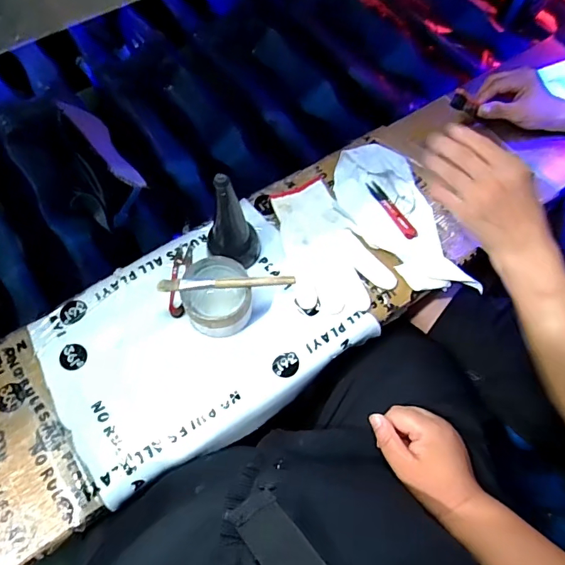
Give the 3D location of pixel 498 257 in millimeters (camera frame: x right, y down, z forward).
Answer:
(237, -28, 502)

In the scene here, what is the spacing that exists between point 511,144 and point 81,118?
0.662 m

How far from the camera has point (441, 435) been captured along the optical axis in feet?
1.421

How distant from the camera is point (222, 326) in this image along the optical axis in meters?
0.520

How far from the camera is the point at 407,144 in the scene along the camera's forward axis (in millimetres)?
710

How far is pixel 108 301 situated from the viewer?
1.869 ft

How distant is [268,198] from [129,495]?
1.353ft

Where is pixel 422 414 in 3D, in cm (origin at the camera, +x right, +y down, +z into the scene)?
(14.0, 13.2, 45.2)

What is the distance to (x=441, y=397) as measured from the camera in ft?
1.792

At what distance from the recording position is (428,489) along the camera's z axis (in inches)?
16.74

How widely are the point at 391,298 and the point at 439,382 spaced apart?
0.120m

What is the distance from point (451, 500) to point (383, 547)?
0.484ft

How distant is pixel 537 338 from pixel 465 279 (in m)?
0.141

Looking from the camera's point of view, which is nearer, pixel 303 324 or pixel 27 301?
pixel 303 324

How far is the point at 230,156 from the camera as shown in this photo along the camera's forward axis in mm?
769

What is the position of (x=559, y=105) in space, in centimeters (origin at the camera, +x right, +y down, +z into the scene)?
(42.4, -27.1, 71.0)

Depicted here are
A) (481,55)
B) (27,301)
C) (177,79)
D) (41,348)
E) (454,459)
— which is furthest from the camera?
(481,55)

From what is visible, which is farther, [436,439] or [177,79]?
[177,79]

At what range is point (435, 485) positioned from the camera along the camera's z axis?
1.389 feet

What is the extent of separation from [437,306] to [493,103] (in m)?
0.311

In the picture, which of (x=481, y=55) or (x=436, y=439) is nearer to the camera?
(x=436, y=439)

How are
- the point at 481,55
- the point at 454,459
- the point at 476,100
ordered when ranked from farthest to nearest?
the point at 481,55, the point at 476,100, the point at 454,459

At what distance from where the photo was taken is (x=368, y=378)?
58.8cm
